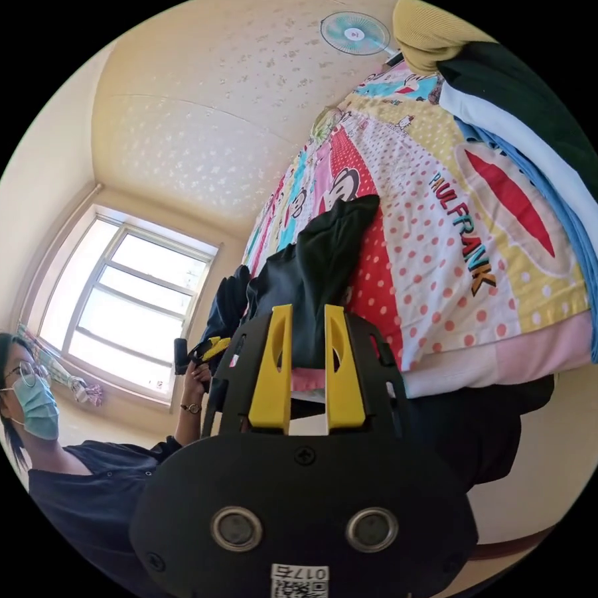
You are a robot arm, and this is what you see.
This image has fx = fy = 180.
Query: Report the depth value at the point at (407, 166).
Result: 22.1 cm
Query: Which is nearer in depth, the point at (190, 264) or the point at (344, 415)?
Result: The point at (344, 415)
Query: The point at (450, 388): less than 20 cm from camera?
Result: Yes
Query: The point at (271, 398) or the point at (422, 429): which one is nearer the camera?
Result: The point at (271, 398)
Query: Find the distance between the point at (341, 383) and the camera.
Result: 6.8 cm
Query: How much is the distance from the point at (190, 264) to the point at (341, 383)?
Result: 251.4 cm
